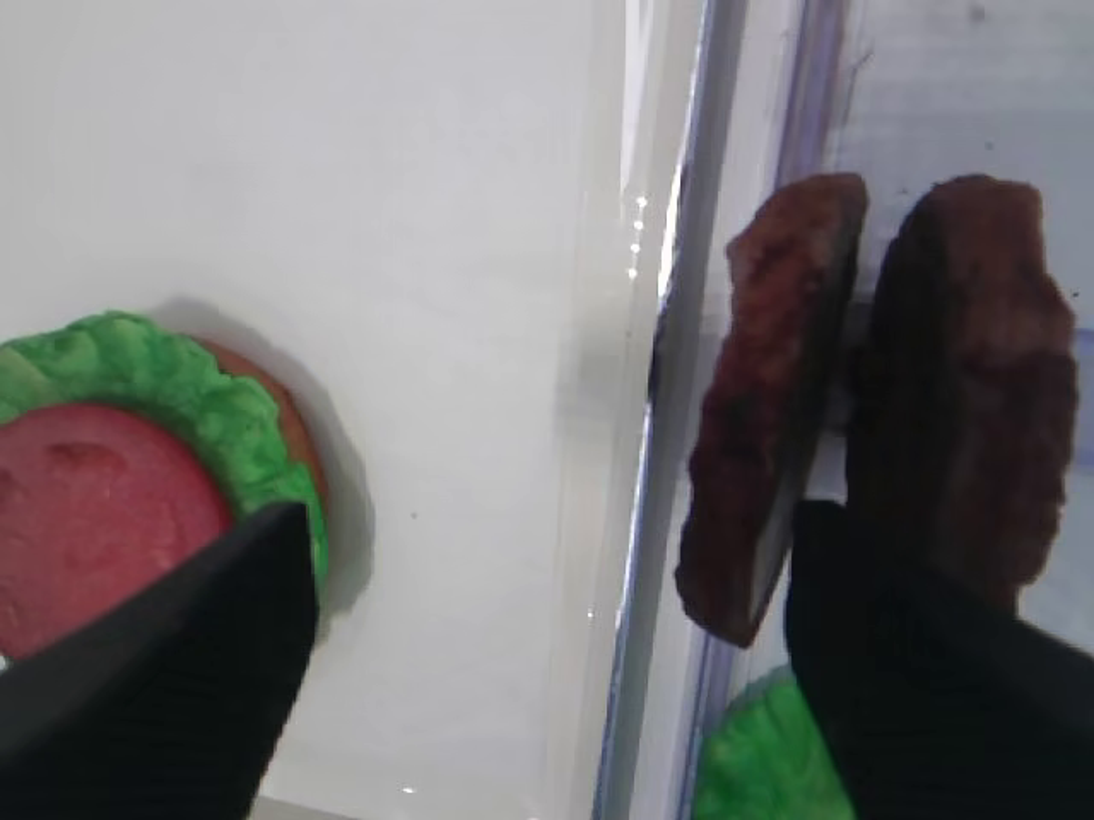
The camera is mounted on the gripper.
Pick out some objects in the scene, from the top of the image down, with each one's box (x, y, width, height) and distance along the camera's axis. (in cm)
1. white tray: [0, 0, 701, 820], 22.1 cm
2. white tray: [629, 0, 465, 820], 19.7 cm
3. green lettuce leaf: [0, 313, 328, 275], 22.5 cm
4. brown bun: [197, 338, 131, 171], 22.7 cm
5. green lettuce leaf: [692, 675, 163, 145], 22.0 cm

